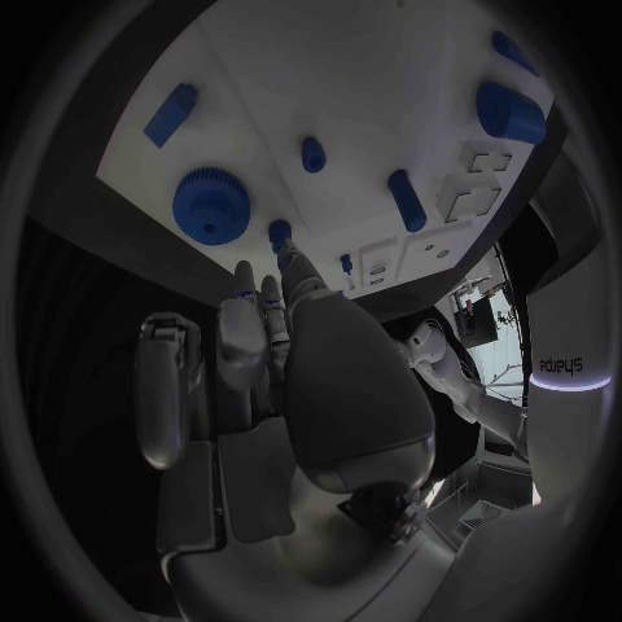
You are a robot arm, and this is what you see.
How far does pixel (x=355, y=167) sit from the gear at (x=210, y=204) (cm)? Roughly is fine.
10
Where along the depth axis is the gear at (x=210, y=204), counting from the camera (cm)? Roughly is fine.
10
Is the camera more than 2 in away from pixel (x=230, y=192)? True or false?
True
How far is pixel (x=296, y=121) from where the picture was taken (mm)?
71
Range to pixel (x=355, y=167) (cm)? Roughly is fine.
10
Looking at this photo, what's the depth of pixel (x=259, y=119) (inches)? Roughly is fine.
3
